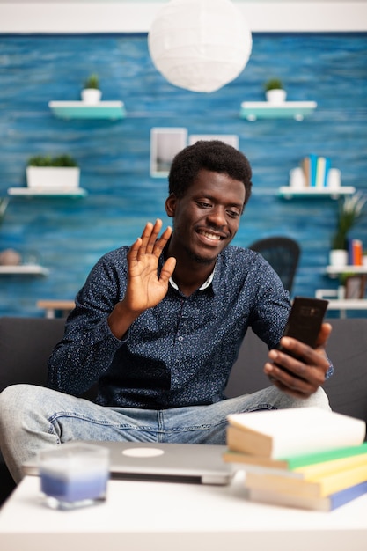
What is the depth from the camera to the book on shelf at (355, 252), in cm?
488.7
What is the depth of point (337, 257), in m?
4.93
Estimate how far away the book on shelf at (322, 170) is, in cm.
494.1
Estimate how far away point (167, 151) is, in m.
5.15
